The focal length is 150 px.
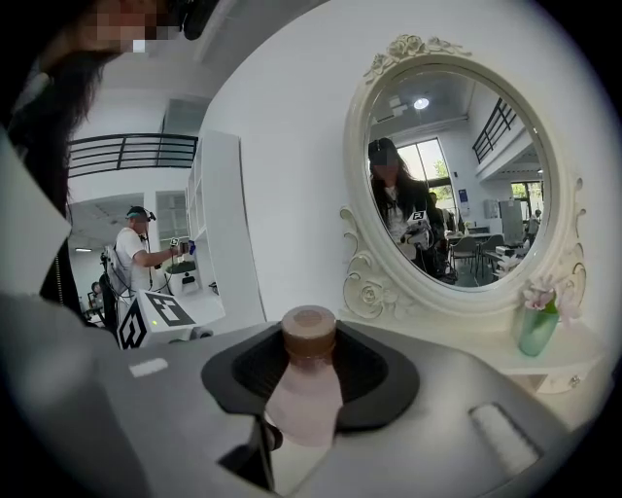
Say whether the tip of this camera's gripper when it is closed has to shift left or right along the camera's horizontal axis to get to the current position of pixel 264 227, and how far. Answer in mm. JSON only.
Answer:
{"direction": "left", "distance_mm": 225}

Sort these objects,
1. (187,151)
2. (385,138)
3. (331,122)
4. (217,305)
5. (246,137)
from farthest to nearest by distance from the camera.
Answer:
(187,151) → (217,305) → (246,137) → (331,122) → (385,138)

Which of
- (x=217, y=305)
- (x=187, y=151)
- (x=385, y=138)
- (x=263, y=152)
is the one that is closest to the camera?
(x=385, y=138)

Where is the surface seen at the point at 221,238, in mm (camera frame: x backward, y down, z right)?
(-737, -49, -500)

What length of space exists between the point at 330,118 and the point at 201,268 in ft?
4.761

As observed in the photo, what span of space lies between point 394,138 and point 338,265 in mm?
366

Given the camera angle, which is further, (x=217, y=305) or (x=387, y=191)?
(x=217, y=305)

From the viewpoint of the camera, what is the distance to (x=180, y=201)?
7.761 ft

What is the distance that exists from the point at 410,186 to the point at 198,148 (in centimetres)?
124.7

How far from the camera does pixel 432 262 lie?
0.273 m

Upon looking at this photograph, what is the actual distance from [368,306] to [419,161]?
0.376m

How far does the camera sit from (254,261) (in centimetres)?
86.4

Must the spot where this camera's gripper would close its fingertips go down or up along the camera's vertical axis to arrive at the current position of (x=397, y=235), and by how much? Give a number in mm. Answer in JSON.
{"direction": "up", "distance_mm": 80}

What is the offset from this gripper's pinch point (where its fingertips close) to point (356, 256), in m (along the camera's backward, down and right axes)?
(-0.261, -0.031, 0.122)

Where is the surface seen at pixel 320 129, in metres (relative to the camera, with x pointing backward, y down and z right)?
(-0.385, -0.368, 0.028)

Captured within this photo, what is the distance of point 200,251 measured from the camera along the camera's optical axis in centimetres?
115.9

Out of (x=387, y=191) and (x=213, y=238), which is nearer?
(x=387, y=191)

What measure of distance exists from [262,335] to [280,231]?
55.8 cm

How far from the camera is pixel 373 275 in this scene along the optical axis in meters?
0.346

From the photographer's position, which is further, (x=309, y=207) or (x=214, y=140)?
(x=214, y=140)

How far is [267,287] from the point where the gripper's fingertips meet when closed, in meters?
0.739

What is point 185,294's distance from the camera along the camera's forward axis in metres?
1.261

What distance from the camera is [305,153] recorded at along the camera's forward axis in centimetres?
44.6

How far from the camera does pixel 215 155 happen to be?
27.83 inches

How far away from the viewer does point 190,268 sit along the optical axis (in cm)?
154.2

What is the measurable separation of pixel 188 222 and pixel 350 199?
1.638m

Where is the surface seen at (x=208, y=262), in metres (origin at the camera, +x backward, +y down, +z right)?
(-1.201, 0.135, -0.959)
